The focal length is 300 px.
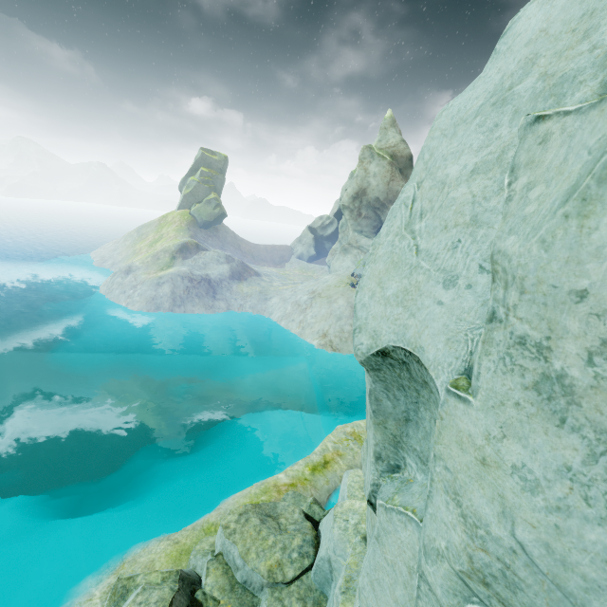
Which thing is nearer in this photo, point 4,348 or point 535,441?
point 535,441

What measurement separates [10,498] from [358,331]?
77.7 ft

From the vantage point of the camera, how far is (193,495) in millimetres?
17203

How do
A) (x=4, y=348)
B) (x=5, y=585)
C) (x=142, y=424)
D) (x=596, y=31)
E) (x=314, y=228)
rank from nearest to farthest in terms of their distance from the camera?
(x=596, y=31)
(x=5, y=585)
(x=142, y=424)
(x=4, y=348)
(x=314, y=228)

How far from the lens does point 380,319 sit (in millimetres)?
1798

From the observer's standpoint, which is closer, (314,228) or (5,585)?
(5,585)

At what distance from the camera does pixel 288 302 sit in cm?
4422

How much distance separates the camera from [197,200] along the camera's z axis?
220 ft

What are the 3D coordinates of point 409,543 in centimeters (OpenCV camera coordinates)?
(53, 120, 151)

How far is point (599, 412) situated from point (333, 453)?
21564 millimetres

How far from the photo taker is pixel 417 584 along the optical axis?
1.33 meters

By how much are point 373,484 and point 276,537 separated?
10.6 metres

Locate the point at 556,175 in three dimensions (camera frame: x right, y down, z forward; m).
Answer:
(0.70, -0.35, 0.84)

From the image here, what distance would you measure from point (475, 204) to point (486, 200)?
0.05 metres

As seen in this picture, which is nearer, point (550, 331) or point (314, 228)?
point (550, 331)

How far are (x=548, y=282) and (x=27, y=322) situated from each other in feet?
192

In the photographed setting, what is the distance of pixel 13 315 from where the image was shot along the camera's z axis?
47.0m

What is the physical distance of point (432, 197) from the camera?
1797mm

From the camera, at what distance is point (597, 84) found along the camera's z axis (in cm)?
104

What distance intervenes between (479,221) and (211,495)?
20.5 meters

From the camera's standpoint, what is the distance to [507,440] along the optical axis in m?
0.88

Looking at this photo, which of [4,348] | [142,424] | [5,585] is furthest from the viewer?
[4,348]

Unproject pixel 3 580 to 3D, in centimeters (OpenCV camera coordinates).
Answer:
(-1205, 1114, 1219)
